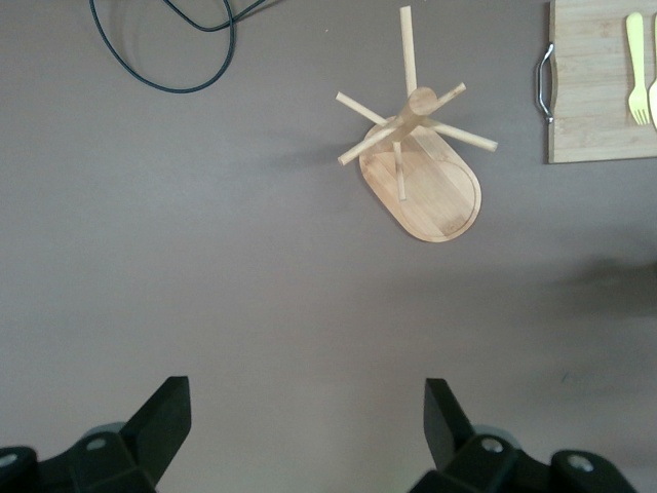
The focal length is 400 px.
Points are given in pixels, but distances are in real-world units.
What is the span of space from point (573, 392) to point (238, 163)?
2.235ft

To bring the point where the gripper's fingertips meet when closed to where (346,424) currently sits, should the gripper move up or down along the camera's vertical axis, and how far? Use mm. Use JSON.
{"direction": "down", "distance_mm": 242}

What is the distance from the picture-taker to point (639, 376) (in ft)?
2.18

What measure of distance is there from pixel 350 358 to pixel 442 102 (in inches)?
16.85

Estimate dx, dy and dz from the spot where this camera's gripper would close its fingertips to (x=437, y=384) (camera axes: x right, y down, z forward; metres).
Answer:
(0.049, -0.013, -0.019)

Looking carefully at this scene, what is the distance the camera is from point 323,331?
0.67 m

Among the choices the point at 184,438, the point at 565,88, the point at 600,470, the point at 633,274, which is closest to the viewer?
the point at 600,470

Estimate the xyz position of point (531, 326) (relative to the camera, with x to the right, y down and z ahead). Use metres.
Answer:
(0.333, 0.126, 0.660)

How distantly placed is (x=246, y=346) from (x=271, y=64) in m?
0.46

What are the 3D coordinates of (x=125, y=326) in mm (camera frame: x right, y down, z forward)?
(-356, 130, 684)

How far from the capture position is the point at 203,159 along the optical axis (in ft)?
2.11

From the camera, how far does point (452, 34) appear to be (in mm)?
605

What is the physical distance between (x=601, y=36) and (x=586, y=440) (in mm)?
653

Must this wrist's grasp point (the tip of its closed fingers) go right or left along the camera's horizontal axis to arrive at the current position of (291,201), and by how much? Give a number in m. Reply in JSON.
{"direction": "left", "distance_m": 0.056}

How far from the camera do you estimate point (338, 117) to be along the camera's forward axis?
0.63 meters

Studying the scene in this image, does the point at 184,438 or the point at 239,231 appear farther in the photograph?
the point at 239,231

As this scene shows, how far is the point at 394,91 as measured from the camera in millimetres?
619

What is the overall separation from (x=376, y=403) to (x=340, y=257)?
0.26 m

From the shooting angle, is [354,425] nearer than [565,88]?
No

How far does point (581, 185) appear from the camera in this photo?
2.058 ft

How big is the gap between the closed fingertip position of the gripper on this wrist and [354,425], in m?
0.59

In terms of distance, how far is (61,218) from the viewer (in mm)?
662

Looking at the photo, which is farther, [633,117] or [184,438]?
[633,117]

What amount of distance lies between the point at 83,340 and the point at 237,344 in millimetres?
272

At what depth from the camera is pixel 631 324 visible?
65.4cm

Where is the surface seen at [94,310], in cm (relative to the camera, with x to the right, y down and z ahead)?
(-40.9, 10.3, 68.2)

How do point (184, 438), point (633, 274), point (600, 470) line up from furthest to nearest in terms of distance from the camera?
point (633, 274) > point (184, 438) > point (600, 470)
